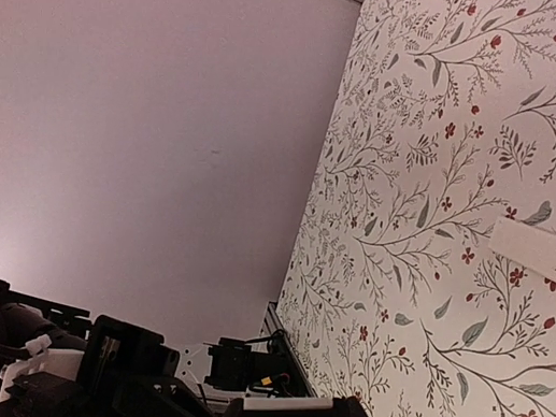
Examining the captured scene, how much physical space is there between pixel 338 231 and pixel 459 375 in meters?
0.329

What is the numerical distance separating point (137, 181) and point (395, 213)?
523 millimetres

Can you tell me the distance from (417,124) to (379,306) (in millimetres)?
217

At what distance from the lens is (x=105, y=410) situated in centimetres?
15.3

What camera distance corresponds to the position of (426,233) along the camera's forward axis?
34.5 centimetres

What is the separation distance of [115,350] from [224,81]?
63.4 cm

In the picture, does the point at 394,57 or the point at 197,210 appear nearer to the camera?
the point at 394,57

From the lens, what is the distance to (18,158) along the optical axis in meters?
0.649

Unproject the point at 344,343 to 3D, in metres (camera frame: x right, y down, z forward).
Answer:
(0.085, 0.173, 0.445)

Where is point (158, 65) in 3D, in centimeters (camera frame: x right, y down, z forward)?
(-24.2, -29.2, 68.2)

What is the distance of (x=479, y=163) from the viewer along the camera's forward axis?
0.953ft

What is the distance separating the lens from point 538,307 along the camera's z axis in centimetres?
19.7

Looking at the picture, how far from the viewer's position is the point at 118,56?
0.661 metres

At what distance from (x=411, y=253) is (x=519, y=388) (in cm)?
19.0

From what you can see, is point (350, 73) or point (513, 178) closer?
point (513, 178)

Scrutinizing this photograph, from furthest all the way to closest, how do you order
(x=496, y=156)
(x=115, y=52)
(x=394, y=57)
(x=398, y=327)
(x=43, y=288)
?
(x=43, y=288), (x=115, y=52), (x=394, y=57), (x=398, y=327), (x=496, y=156)

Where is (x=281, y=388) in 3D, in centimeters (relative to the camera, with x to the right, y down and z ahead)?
(0.4, 30.0, 56.3)

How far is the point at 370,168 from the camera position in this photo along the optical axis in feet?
1.644

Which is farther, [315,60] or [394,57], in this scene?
[315,60]

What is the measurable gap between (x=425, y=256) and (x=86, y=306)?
0.716 metres

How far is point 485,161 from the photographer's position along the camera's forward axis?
28.4 centimetres

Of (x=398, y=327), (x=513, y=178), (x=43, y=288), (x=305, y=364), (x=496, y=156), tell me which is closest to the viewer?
(x=513, y=178)

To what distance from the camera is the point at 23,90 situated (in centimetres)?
62.6
